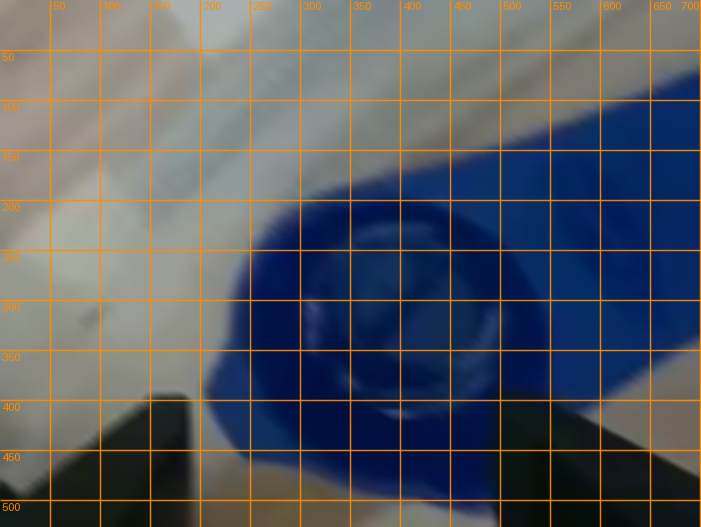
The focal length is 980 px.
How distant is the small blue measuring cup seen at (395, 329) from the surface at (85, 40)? 7.8 cm.
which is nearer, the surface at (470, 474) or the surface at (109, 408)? The surface at (470, 474).
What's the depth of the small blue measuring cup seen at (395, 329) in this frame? 17.2 cm.
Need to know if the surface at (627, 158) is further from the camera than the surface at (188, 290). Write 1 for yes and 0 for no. 0
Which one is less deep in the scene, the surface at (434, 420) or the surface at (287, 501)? The surface at (434, 420).
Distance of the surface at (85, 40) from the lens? 17.8 cm.
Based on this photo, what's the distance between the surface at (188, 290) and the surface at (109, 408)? 3.4 cm.
